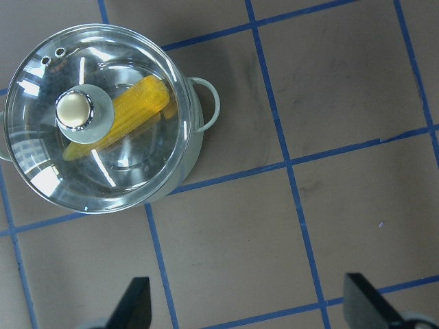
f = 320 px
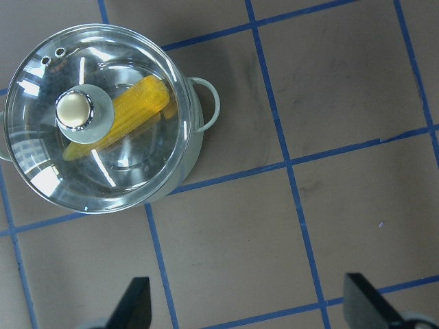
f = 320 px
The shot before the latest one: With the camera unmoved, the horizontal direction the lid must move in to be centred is right.
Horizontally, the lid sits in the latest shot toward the left.
